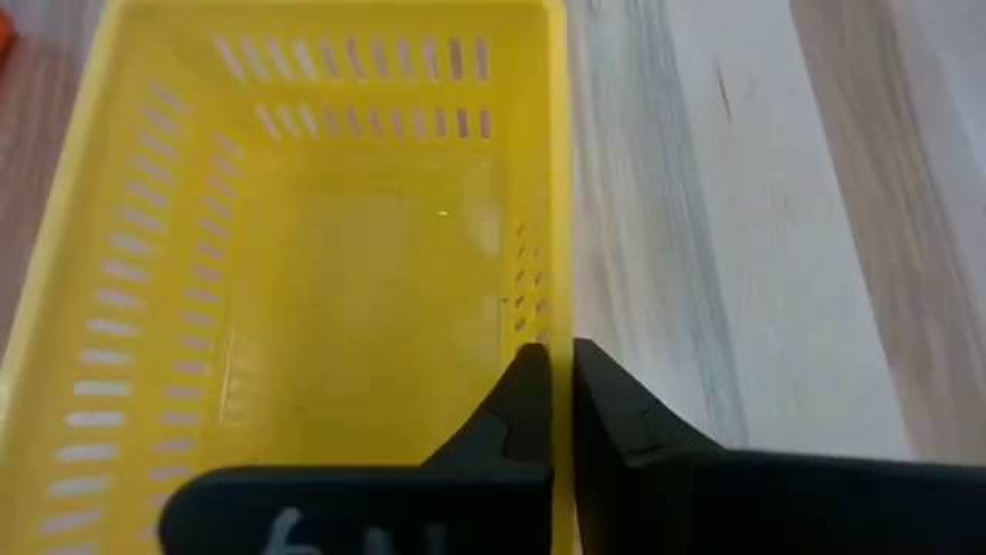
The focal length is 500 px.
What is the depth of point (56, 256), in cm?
11.2
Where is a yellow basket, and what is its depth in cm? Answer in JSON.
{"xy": [310, 293], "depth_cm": 17.1}
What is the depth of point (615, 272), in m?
0.15
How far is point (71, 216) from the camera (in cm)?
11.5
